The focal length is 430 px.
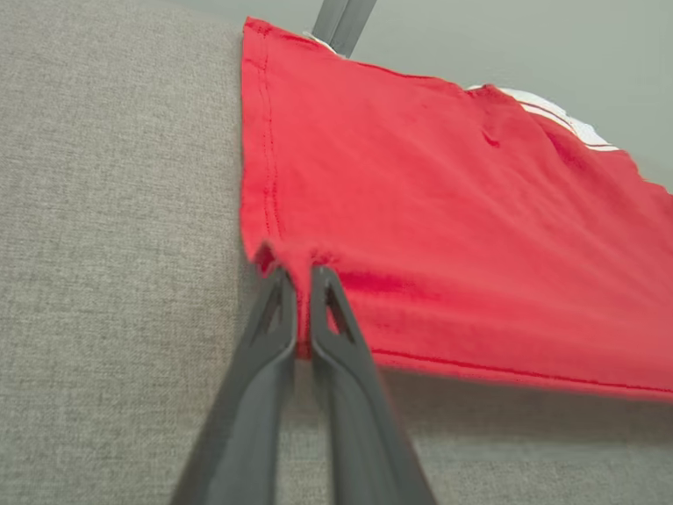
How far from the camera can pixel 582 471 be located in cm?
18.9

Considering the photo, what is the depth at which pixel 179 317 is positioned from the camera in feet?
0.494

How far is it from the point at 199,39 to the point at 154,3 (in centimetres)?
5.7

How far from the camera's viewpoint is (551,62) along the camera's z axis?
0.783 meters

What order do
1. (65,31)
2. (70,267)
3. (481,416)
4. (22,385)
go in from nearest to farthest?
(22,385) → (70,267) → (481,416) → (65,31)

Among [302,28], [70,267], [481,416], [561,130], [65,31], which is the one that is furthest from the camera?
[302,28]

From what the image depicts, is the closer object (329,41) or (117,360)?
(117,360)

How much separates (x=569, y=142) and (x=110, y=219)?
37.2cm

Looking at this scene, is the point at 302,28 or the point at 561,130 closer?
the point at 561,130

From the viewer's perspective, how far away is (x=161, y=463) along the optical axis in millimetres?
123

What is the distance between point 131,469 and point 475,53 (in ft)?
2.595

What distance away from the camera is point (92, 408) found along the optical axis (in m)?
0.122

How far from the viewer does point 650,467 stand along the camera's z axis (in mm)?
207

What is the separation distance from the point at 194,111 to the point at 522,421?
217 millimetres

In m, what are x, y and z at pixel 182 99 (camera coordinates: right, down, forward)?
(-0.084, -0.084, 0.228)

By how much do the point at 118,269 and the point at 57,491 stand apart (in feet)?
0.243

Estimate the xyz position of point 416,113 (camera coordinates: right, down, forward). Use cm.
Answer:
(5.7, -10.1, 32.2)

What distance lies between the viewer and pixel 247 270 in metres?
0.174

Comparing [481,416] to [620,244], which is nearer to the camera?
[481,416]

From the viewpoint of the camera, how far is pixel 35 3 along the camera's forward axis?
23.9cm

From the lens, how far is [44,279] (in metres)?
0.137

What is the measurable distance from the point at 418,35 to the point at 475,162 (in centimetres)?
48.4

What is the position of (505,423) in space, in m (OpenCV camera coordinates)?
(0.070, 0.071, 0.184)
